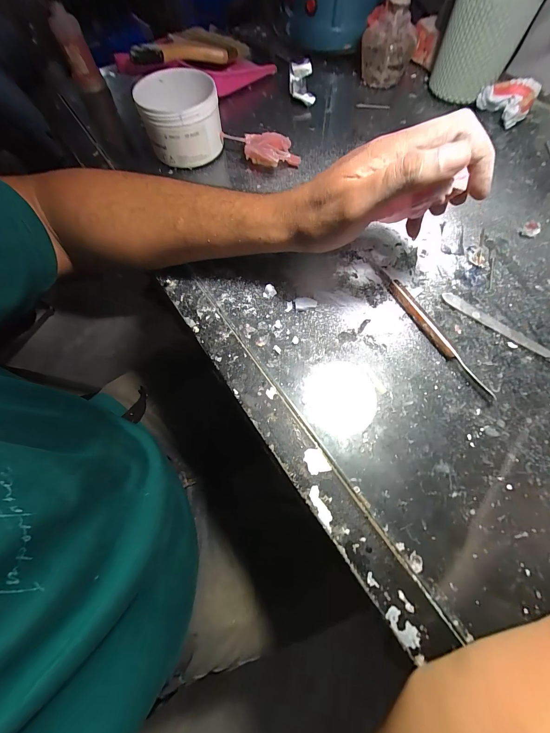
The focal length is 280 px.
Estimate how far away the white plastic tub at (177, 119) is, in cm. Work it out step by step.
Edge pixels: (177, 67), (177, 168)
Actual span parallel to the image plane ≈ 12.4 cm
Span in pixels = 168 - 67 = 101 px
Distance from the camera = focal length · actual span / span in pixels = 280 · 12.4 / 101 = 34.4 cm
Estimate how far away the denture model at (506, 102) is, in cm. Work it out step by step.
Edge pixels: (537, 81), (503, 127)
Actual span parallel to the image plane ≈ 7.8 cm
Span in pixels = √((537 - 503)² + (127 - 81)²) = 57 px
Distance from the camera = focal length · actual span / span in pixels = 280 · 7.8 / 57 = 38.3 cm
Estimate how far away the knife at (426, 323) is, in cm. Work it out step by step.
Edge pixels: (374, 263), (490, 401)
Actual span parallel to the image plane ≈ 16.3 cm
Span in pixels = √((490 - 374)² + (401 - 263)²) = 180 px
Distance from the camera = focal length · actual span / span in pixels = 280 · 16.3 / 180 = 25.4 cm
